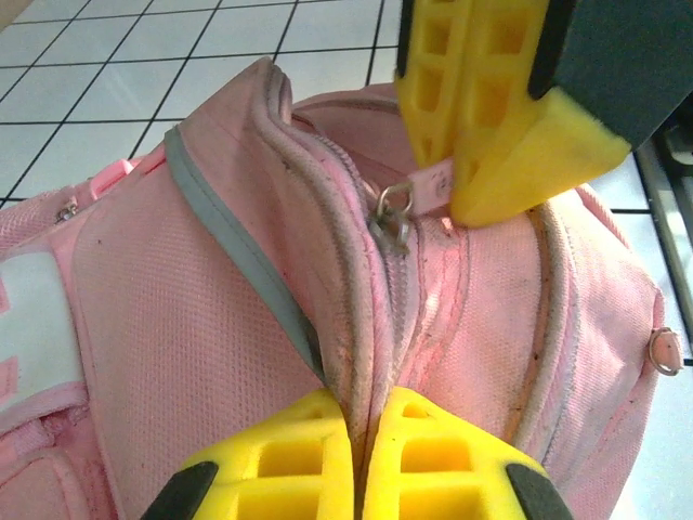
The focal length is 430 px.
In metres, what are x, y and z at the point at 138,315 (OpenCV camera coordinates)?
(-0.072, 0.019, 0.148)

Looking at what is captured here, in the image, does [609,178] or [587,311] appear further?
[609,178]

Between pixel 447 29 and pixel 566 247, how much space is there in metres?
0.06

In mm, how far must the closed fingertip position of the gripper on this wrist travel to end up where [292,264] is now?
40

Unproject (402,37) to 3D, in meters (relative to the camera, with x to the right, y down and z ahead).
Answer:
(0.015, -0.059, 0.112)

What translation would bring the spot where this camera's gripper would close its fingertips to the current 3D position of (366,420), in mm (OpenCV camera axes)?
(3, -5, -16)

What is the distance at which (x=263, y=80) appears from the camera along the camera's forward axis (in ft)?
0.42

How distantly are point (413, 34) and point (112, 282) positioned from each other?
140 mm

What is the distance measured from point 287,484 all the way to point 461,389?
5.3 cm

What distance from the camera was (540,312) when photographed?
0.10m

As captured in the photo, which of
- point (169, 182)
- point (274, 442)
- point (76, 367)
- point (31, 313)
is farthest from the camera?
point (31, 313)

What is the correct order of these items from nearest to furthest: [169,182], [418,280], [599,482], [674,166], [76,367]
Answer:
1. [418,280]
2. [599,482]
3. [169,182]
4. [76,367]
5. [674,166]

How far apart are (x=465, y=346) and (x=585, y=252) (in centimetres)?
4.3

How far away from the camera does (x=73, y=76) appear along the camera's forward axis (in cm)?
46.8

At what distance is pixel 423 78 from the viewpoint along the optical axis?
109 millimetres

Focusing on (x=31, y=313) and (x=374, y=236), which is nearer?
(x=374, y=236)

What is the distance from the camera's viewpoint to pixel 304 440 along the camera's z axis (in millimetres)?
71

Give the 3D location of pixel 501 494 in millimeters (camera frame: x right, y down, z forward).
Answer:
(21, 31, 57)

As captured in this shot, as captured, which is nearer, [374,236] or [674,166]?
[374,236]

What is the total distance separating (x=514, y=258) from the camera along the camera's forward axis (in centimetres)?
10.9

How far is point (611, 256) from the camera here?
11.9cm

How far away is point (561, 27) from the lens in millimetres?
73

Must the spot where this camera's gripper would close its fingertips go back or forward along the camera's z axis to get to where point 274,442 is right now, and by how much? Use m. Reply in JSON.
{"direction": "back", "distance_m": 0.024}

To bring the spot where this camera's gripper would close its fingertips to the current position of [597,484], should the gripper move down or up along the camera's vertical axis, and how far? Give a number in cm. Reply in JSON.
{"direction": "down", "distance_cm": 2.7}

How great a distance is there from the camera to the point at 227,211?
12.9cm

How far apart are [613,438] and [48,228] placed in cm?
28.1

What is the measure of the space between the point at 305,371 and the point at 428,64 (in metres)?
0.08
